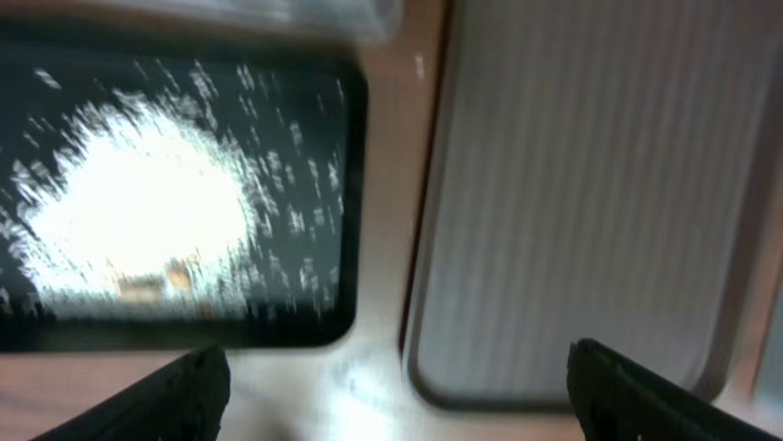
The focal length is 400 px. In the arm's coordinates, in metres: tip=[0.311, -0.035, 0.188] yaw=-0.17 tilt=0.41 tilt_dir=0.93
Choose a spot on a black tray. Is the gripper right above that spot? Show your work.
Black tray: pixel (71, 61)
Where the gripper would land: (340, 243)
Error right in the image ~ -0.164 m
Error up in the image ~ 0.115 m
Image right, in the arm's axes = (cos(yaw), sin(yaw)) = (cos(-0.17), sin(-0.17)) = (0.986, -0.169)
Image up, in the arm's axes = (-sin(yaw), cos(yaw)) = (0.169, 0.986)
Move = error right * image right + error up * image up = -0.164 * (0.986, -0.169) + 0.115 * (0.169, 0.986) = (-0.142, 0.141) m
Goal = tip + move = (0.311, -0.035) + (-0.142, 0.141) = (0.169, 0.106) m
Distance to move = sqrt((-0.142)**2 + 0.141**2) = 0.200 m
Lined up (within 0.02 m)? 0.200 >= 0.02, so no
